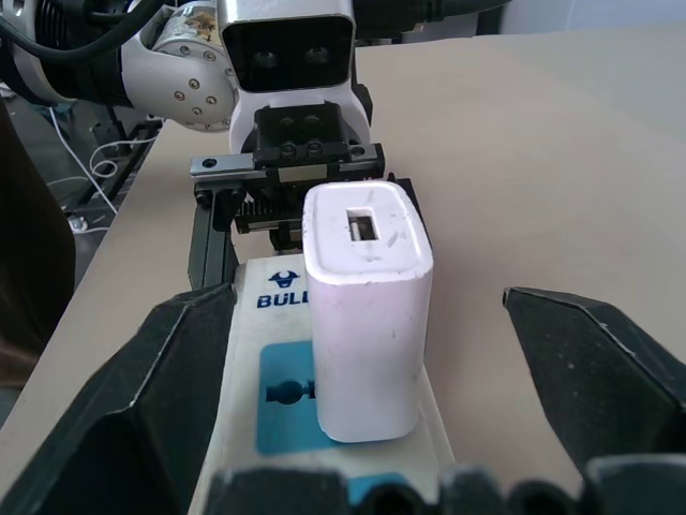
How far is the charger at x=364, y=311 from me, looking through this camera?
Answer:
about 8.2 cm
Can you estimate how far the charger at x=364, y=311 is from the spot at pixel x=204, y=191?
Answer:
about 9.6 cm
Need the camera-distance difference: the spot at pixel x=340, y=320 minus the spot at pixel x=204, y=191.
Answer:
about -7.1 cm
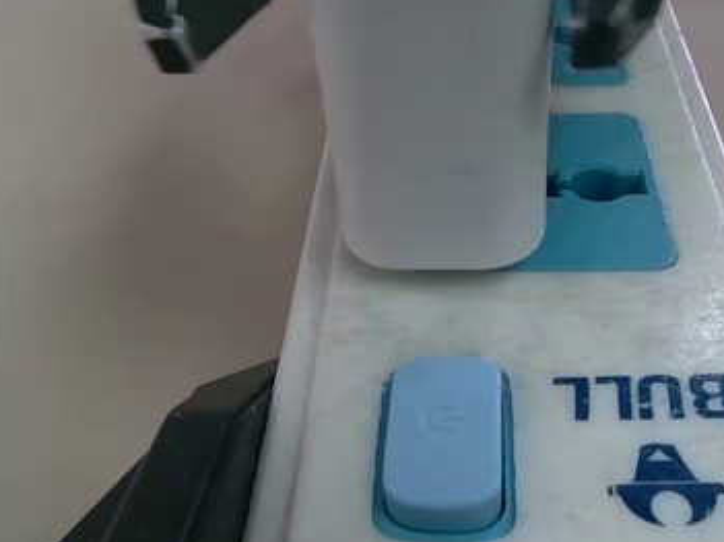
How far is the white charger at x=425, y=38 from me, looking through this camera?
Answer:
about 7.6 cm
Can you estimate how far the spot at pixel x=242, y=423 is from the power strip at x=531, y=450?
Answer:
about 2.8 cm
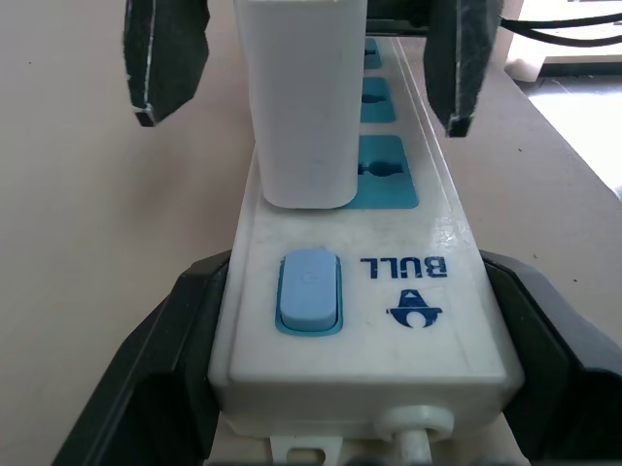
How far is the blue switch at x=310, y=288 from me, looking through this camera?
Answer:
about 7.5 cm
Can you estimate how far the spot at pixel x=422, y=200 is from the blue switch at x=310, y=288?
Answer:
about 4.1 cm
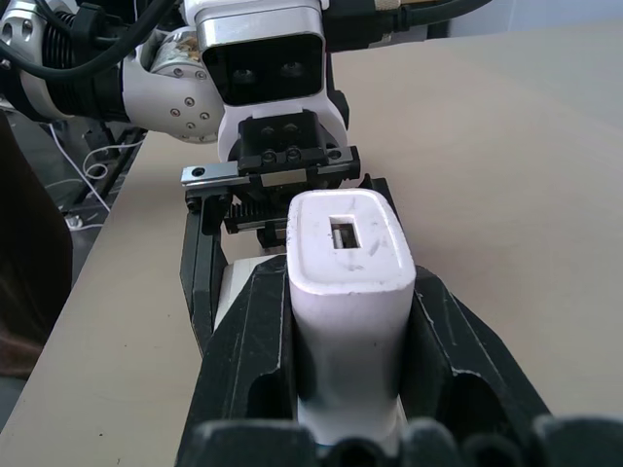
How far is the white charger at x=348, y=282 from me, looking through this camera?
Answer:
about 6.6 cm
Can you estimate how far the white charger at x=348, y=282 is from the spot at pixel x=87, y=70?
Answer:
about 17.1 cm
